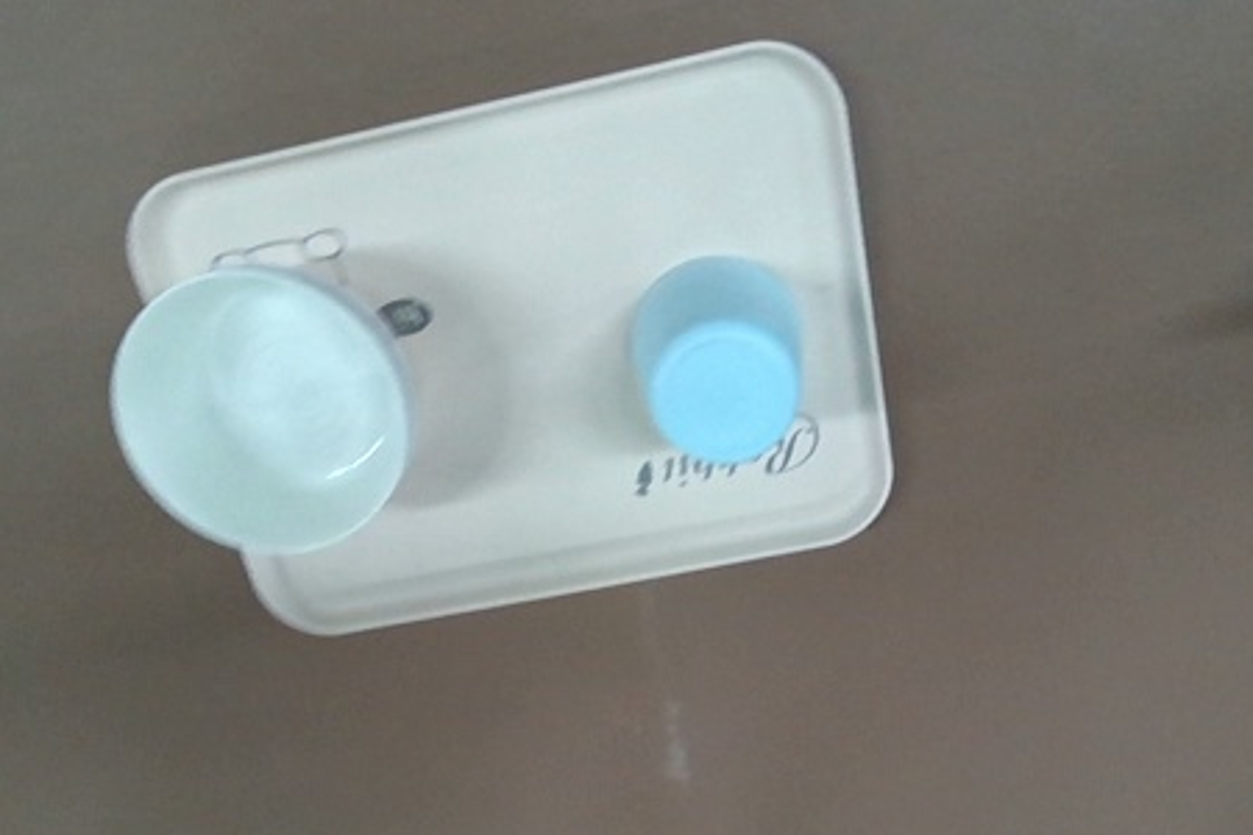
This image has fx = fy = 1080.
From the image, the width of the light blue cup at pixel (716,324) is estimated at 6.7 centimetres.
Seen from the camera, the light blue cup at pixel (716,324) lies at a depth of 39.3 centimetres.
